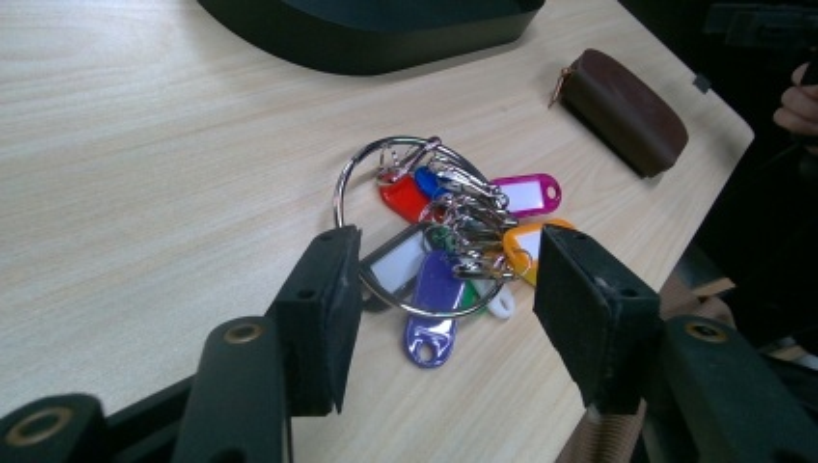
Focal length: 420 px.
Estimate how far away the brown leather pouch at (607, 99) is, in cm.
30.6
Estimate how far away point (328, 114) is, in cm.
20.9
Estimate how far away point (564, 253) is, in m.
0.087
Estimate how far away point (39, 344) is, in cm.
11.5
